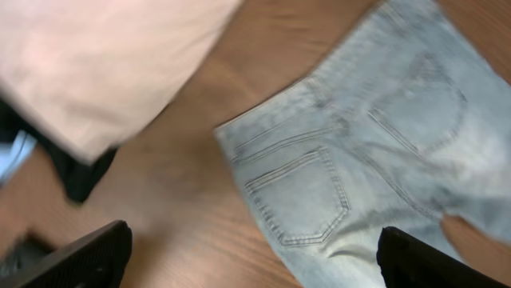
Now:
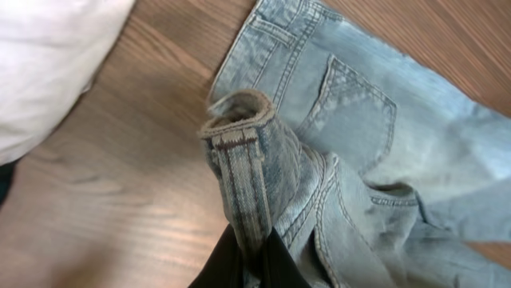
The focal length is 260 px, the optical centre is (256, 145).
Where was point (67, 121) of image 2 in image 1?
[156, 120]
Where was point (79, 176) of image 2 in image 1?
[156, 161]
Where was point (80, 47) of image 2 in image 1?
[177, 71]
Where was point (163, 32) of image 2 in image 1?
[228, 66]
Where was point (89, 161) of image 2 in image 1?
[165, 150]
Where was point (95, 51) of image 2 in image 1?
[185, 75]
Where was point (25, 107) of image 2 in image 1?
[136, 107]
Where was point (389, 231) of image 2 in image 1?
hidden
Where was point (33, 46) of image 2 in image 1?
[151, 70]
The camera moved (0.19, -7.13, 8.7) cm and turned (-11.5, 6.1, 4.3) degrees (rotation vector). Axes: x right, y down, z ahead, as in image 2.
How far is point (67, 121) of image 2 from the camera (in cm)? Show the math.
In image 1: (156, 120)
Lens distortion: small
With the camera's turn undone = (156, 120) rotated by (11.5, -6.1, -4.3) degrees = (114, 72)
Parallax in y = 72 − 121 = -49 px
Pixels from centre = 72 − 145 = -73 px
Depth = (focal length × move down − pixels from centre × move ahead) ÷ parallax = (260 × (-7.13) − (-73) × 8.7) ÷ (-49) = (-1853.8 − (-635.1)) ÷ (-49) = -1218.7 ÷ (-49) = 24.9 cm
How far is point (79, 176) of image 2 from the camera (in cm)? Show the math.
In image 1: (156, 161)
Lens distortion: small
With the camera's turn undone = (156, 161) rotated by (11.5, -6.1, -4.3) degrees = (122, 117)
Parallax in y = 117 − 176 = -59 px
Pixels from centre = 117 − 145 = -28 px
Depth = (focal length × move down − pixels from centre × move ahead) ÷ parallax = (260 × (-7.13) − (-28) × 8.7) ÷ (-59) = (-1853.8 − (-243.6)) ÷ (-59) = -1610.2 ÷ (-59) = 27.3 cm
